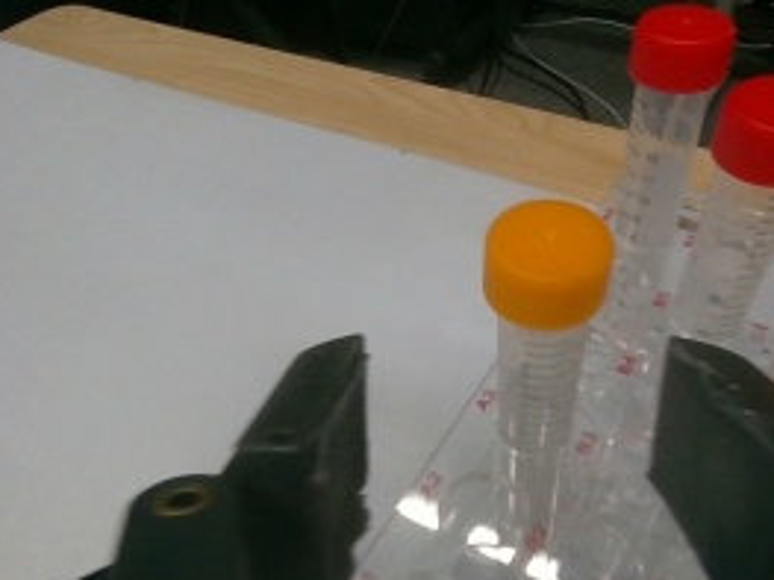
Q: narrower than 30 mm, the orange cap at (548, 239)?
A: yes
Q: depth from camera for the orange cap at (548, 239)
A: I'd say 101 mm.
